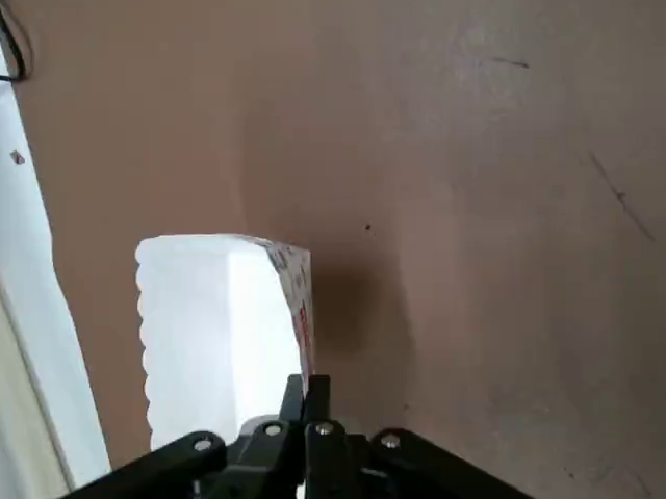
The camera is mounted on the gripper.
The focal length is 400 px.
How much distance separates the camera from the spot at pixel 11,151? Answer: Around 36.7 centimetres
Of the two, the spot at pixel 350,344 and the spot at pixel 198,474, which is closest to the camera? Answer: The spot at pixel 198,474
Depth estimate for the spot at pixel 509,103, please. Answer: Around 17.6 centimetres
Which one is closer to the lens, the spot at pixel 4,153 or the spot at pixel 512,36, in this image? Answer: The spot at pixel 512,36
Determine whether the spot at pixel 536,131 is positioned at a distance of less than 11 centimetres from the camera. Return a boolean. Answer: False
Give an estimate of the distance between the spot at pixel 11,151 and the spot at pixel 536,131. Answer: Around 43.2 centimetres
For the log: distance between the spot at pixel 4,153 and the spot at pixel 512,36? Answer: Around 43.5 centimetres
